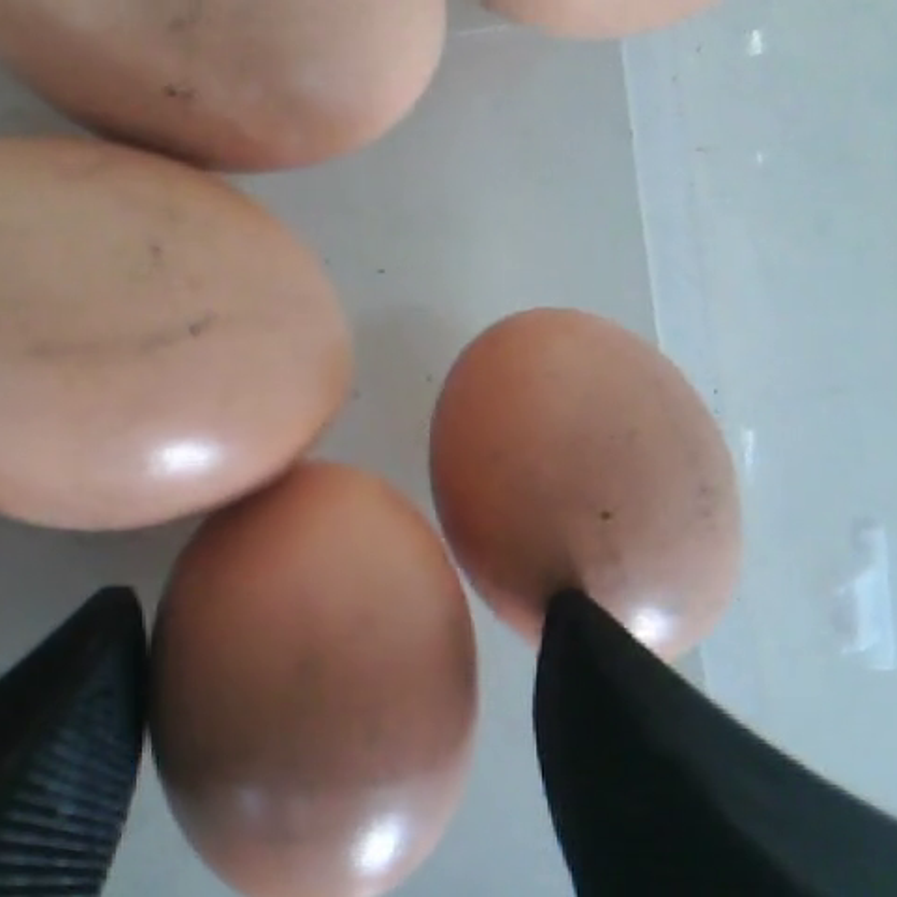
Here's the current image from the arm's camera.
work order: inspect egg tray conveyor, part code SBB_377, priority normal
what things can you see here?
brown eggs, black gripper fingers, a pale surface
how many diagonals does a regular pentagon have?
a regular pentagon has five diagonals.
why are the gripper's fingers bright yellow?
they aren't, they're black
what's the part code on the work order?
the part code is SBB_377.
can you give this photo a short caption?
a black gripper reaches toward brown eggs on a pale, shiny surface.
